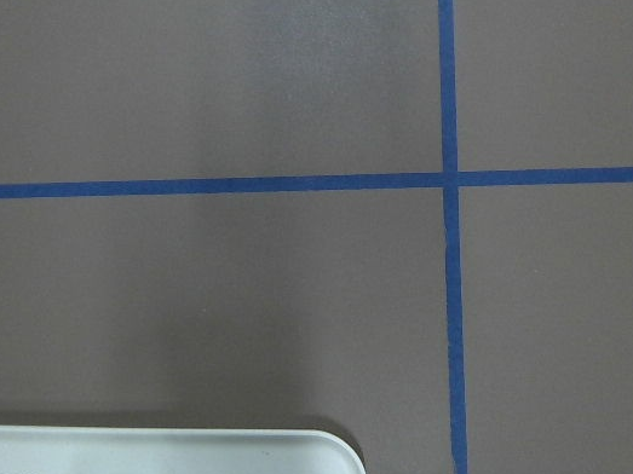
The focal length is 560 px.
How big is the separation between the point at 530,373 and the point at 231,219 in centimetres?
22.0

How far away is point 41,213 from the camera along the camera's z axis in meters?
0.381

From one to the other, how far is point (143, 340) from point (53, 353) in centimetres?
6.3

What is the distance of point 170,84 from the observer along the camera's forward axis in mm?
385

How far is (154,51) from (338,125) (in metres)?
0.138

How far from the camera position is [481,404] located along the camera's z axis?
1.189 ft

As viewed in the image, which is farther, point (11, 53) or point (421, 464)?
point (11, 53)

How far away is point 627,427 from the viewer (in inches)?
14.11

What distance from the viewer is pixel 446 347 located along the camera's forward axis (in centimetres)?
36.6

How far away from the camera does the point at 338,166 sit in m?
0.377

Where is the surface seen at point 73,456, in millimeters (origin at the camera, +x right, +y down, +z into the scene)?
(-162, 147, 366)

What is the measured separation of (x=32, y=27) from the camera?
391mm

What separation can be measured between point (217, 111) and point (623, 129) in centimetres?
27.1

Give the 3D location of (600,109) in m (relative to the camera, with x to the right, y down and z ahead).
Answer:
(0.188, -0.084, 0.374)

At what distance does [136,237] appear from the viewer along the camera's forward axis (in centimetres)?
37.8

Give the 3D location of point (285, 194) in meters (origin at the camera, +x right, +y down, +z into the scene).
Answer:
(-0.021, -0.029, 0.377)

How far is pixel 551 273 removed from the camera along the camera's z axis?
14.45 inches

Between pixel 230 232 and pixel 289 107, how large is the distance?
0.310 feet

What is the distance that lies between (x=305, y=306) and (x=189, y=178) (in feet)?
0.386
